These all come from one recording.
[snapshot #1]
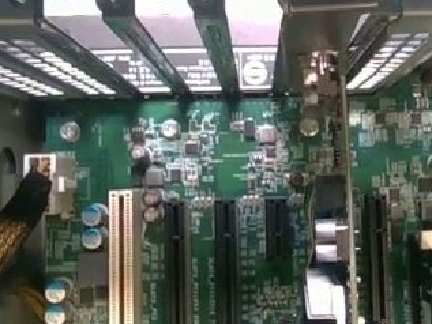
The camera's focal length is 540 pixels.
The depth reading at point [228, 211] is 21.7 centimetres.
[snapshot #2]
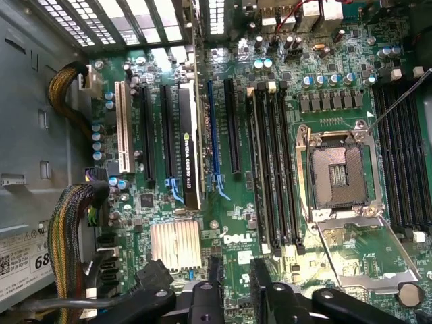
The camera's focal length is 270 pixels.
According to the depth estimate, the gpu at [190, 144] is 17.6 centimetres from the camera.
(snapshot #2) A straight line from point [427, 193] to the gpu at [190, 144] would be 22.8 centimetres long.
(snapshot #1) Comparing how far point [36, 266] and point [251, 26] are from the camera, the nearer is point [251, 26].
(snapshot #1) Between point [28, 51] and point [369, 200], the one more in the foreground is point [28, 51].
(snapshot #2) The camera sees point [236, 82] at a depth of 26.0 centimetres.
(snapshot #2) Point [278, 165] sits 25.0 centimetres from the camera.
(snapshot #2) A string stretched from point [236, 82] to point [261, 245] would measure 15.7 centimetres.
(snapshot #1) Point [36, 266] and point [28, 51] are 11.0 centimetres apart.
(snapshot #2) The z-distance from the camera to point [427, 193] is 24.4 centimetres.
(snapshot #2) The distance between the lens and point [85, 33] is 23.0 centimetres.
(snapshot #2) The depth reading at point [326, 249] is 21.6 centimetres.
